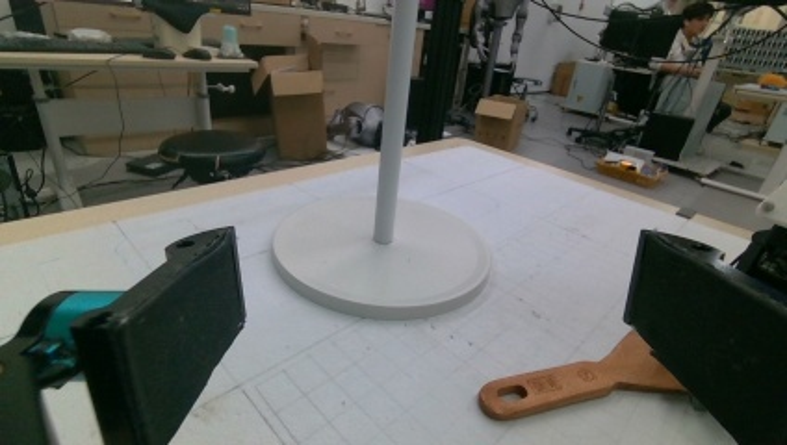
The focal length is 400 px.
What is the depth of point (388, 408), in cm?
23.9
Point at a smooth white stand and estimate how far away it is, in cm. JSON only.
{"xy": [375, 273], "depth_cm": 34.6}
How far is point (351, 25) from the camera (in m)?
2.87
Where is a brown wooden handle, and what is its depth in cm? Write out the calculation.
Location: (516, 395)
Edges: (542, 371), (549, 408)
Apparent size = sqrt((549 - 542)**2 + (408 - 371)**2) = 38 px
Real size ~ 2.4 cm
Distance from the camera = focal length * real size / apparent size = 400 * 2.4 / 38 = 25.3 cm
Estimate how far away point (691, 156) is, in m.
3.35
